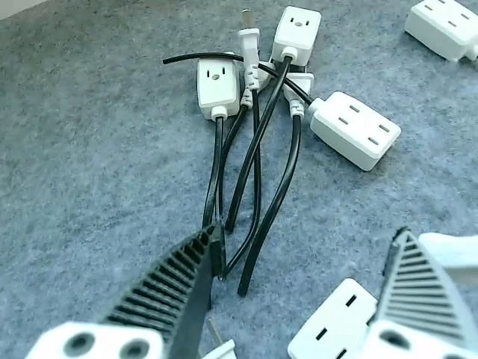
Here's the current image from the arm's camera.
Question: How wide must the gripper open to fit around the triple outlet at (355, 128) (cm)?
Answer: It's about 3.3 cm across.

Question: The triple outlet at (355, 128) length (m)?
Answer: Around 0.055 m, longest side.

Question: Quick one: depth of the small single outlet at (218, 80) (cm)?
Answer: 24.7 cm or so.

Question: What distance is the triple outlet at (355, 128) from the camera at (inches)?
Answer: 8.2 in from the camera.

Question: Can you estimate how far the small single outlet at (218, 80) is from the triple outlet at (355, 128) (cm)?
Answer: The distance is about 10.4 cm.

